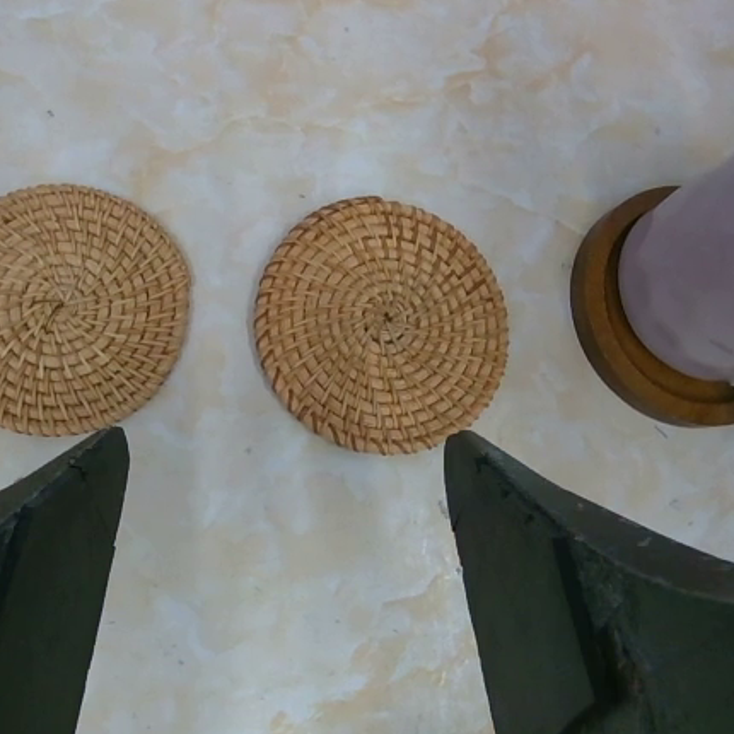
Q: Horizontal alignment with the woven coaster at column 55, row 309 requires moving which way, left or right?
A: Left, no doubt.
Q: How much reach is still needed along the approach axis to get level with the woven coaster at column 55, row 309? Report lengths in cm.
A: Close to 9.6 centimetres.
